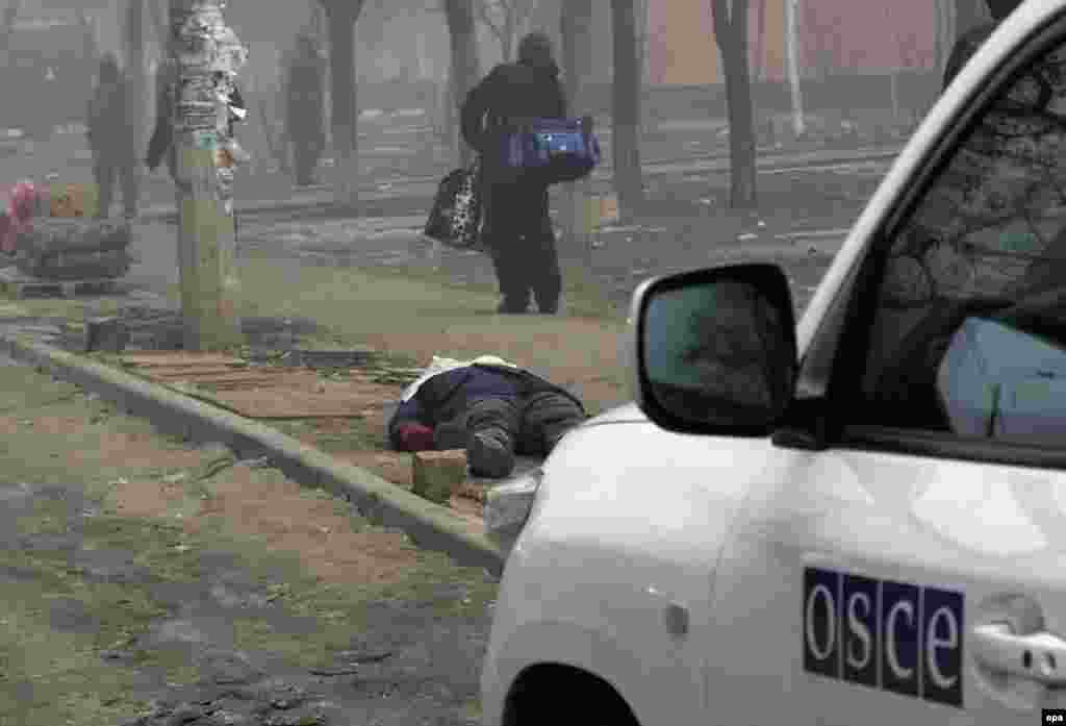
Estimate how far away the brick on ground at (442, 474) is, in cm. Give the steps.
Edges: (411, 477), (466, 477)
Physical size ≈ 20.9 cm
Size in the image = 466 − 411 = 55 px
Focal length ≈ 2770 px
Distance from the camera = focal length × physical size / size in the image = 2770 × 20.9 / 55 = 1052.6 cm
